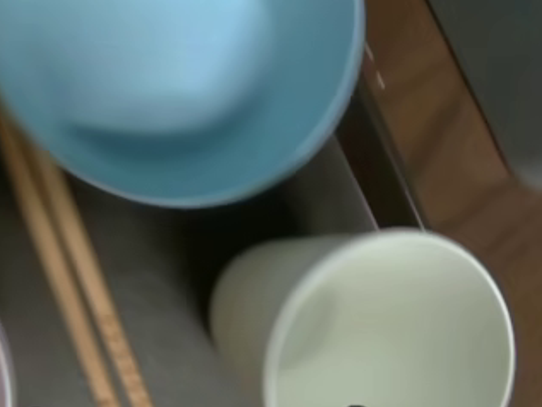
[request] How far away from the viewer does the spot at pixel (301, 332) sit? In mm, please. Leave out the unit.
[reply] 232
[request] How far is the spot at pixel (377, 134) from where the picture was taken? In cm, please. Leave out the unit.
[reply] 23.8
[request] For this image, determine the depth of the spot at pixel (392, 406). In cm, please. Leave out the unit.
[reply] 19.3
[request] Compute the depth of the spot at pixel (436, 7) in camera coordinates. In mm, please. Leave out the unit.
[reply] 252
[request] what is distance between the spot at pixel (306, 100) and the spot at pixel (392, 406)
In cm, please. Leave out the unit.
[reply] 10.8
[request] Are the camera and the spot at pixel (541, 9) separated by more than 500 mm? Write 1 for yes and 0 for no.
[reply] 0
